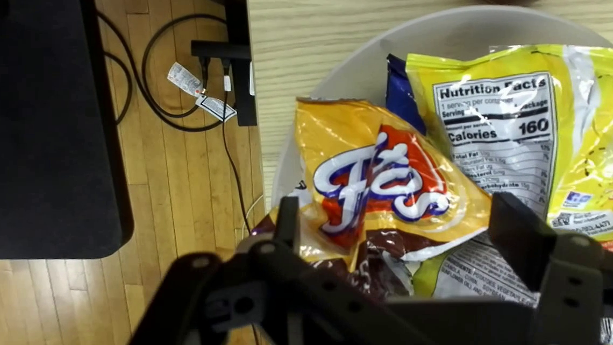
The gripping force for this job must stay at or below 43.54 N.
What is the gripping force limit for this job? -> 43.54 N
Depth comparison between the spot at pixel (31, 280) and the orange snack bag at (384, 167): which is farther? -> spot at pixel (31, 280)
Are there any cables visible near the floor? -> Yes, black cables
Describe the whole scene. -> A black gripper is over a pale, rounded dish holding several shiny snack bags, on a light wood-grain surface. One bag is orange and red with white lettering, and another is yellow with a nutrition label facing up. To the left are a wooden floor, dark cables and a black flat-topped object.
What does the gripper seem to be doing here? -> Handling snack bags in a bowl
